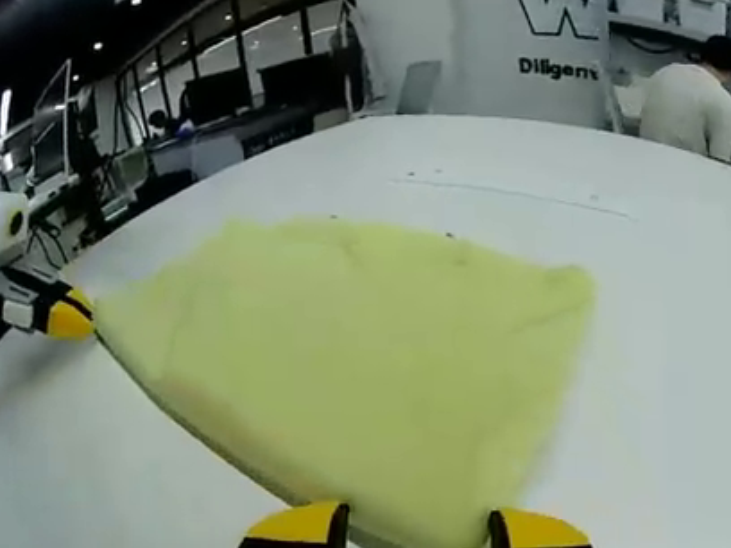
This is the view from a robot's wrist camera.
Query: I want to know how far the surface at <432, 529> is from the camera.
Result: 10.0 cm
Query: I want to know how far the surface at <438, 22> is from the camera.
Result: 198.4 cm
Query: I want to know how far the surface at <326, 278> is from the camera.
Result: 26.3 cm
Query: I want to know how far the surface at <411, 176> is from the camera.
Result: 47.7 cm
